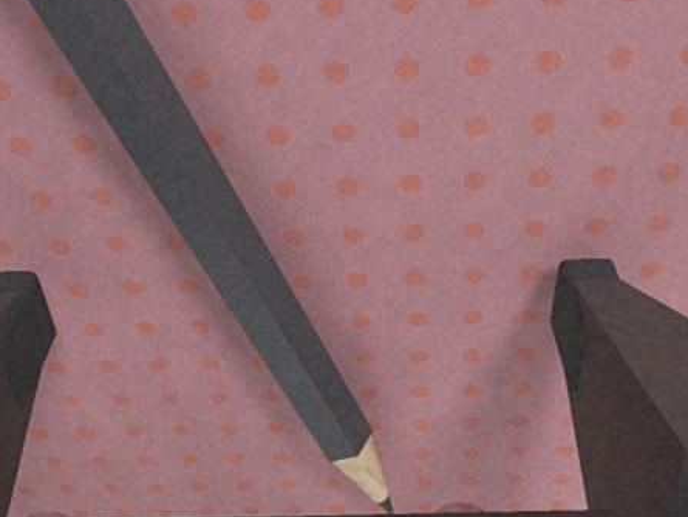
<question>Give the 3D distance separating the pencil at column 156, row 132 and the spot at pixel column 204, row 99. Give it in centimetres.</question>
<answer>1.0</answer>
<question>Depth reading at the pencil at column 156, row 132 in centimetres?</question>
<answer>9.4</answer>
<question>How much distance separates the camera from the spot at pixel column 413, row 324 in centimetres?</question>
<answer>12.6</answer>
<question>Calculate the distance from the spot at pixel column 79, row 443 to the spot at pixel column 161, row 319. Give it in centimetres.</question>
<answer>3.8</answer>
